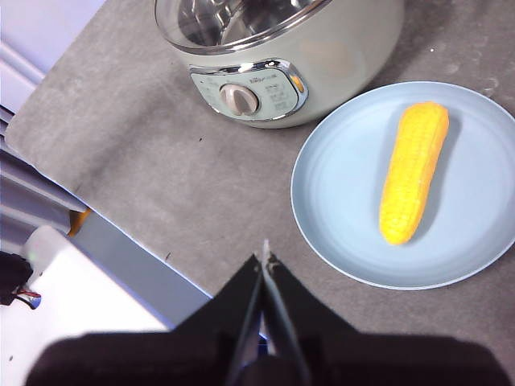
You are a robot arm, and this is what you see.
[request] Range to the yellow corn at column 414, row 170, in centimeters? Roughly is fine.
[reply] 30
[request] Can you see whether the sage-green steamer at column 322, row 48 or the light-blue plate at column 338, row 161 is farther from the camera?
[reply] light-blue plate
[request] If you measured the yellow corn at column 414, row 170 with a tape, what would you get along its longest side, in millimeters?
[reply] 132
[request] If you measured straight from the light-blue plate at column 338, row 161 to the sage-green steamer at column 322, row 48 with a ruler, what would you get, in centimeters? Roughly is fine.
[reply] 11
